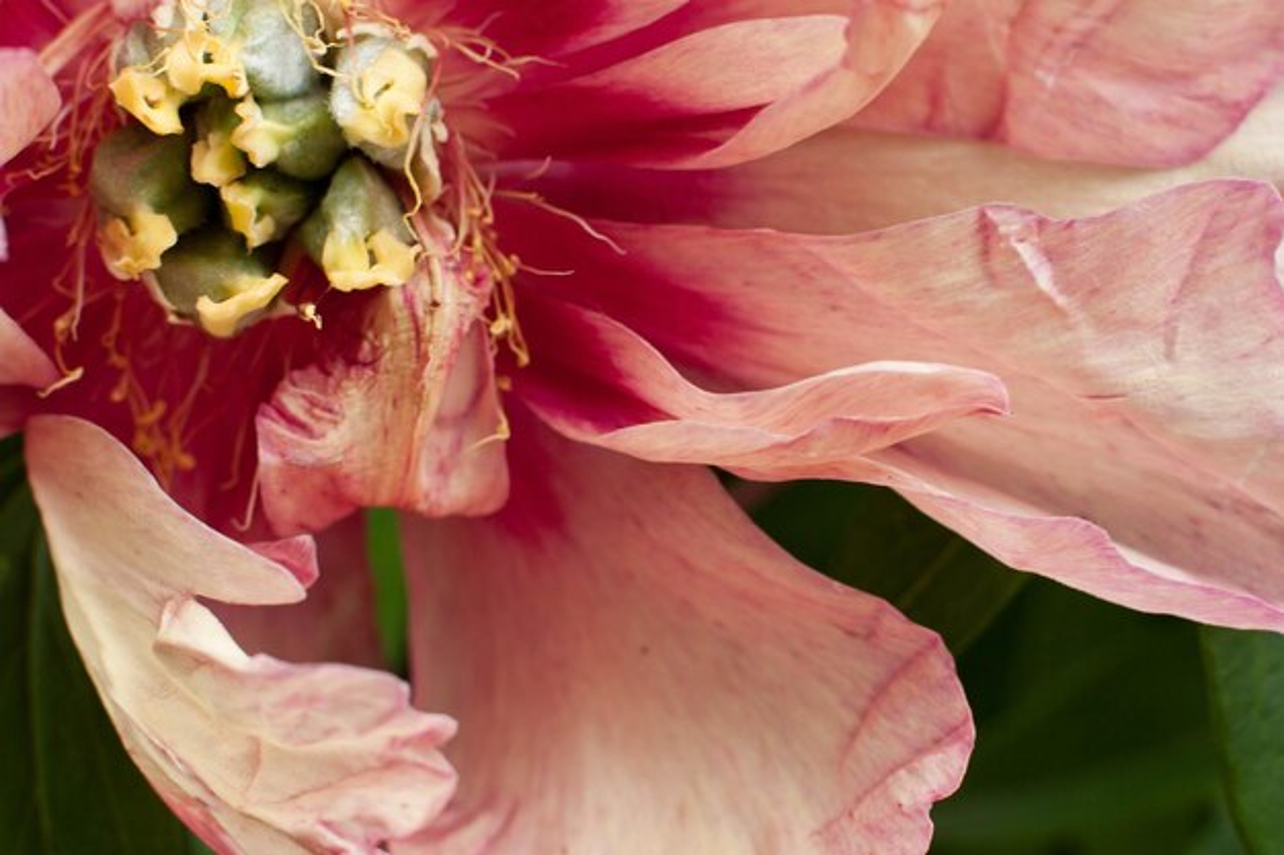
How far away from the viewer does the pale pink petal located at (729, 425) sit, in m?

0.37

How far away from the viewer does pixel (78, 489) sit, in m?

0.38

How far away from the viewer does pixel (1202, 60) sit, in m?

0.39

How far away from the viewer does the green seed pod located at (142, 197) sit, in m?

0.38

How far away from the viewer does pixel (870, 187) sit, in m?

0.40

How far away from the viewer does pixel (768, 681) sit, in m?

0.40

